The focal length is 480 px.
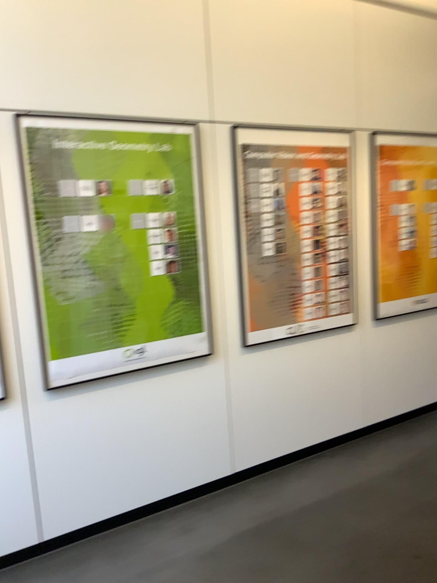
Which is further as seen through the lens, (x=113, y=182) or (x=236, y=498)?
(x=236, y=498)

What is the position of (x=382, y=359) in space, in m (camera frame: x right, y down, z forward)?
(1.20, 0.55, 3.51)

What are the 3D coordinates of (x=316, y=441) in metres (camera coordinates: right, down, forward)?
(0.67, 1.07, 3.27)

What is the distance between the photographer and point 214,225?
2717 millimetres

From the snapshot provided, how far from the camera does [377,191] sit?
3314 mm

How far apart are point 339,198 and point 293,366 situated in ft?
3.73

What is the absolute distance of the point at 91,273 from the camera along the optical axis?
2.38 metres

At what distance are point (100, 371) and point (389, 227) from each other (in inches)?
86.6

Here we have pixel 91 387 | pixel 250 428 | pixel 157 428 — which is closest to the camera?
pixel 91 387

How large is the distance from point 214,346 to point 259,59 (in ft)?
5.52

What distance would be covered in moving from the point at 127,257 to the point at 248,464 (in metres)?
1.51

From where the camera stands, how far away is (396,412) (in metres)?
3.66

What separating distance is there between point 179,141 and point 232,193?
42cm

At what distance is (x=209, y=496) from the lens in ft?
9.17

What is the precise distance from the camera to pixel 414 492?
2.71m

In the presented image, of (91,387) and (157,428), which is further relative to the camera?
(157,428)

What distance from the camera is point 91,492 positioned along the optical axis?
8.22 ft

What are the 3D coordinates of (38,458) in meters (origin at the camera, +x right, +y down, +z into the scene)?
(-0.88, 0.85, 2.35)

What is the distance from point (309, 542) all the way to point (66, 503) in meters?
1.23

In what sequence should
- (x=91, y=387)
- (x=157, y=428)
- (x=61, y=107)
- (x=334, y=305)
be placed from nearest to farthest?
1. (x=61, y=107)
2. (x=91, y=387)
3. (x=157, y=428)
4. (x=334, y=305)

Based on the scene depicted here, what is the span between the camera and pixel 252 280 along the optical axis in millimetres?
2873

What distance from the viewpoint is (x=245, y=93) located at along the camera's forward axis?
9.04 ft

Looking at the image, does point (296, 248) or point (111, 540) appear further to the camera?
point (296, 248)
